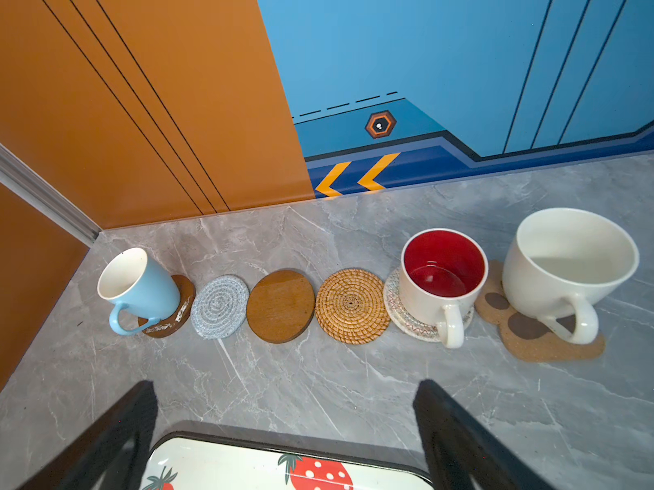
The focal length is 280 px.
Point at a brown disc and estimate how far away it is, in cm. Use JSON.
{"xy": [280, 307], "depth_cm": 41.7}
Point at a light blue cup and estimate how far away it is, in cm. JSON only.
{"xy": [136, 284], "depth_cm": 39.0}
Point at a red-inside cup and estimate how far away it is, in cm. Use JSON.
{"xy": [444, 257], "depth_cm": 35.0}
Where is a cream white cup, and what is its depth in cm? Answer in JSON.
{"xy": [572, 256], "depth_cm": 28.6}
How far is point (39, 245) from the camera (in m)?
0.641
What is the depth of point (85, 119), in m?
0.496
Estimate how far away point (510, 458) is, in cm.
6.2
